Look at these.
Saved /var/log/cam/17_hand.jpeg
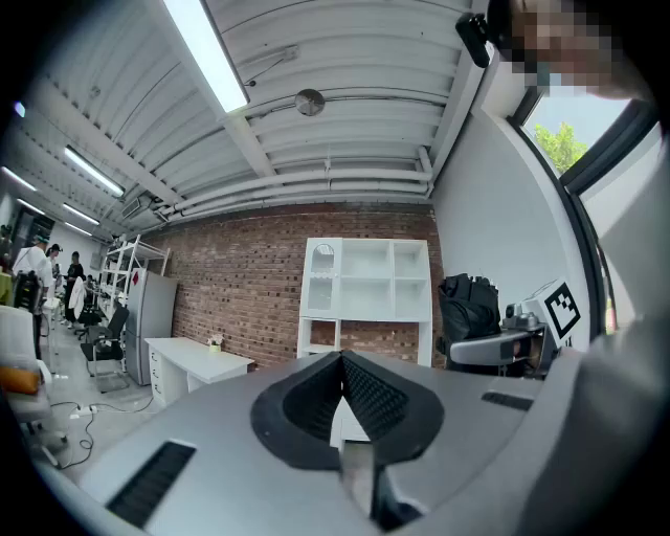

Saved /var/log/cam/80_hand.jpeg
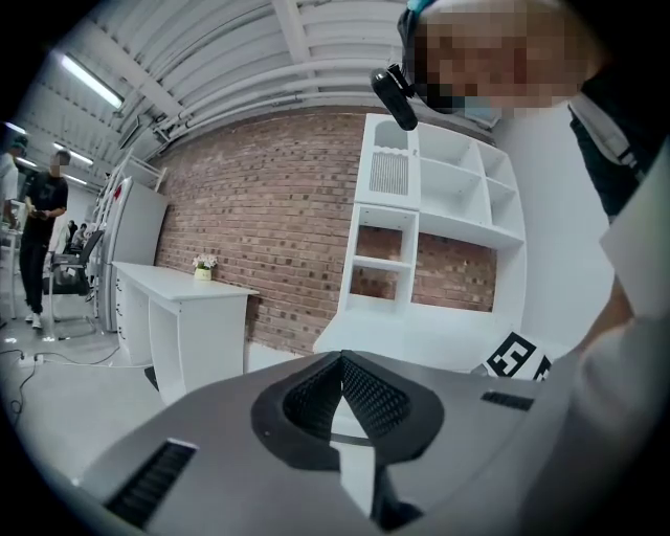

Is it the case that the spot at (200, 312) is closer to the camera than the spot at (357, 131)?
Yes
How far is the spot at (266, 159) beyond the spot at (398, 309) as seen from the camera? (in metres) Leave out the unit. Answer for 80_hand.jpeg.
0.4
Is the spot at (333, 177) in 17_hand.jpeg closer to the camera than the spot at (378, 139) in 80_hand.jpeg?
No
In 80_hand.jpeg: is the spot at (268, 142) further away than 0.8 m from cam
Yes
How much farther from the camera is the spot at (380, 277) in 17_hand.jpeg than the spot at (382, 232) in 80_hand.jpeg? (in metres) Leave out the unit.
0.2
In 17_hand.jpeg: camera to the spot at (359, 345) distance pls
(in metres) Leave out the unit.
1.3
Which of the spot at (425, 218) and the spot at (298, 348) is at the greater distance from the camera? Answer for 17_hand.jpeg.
spot at (425, 218)
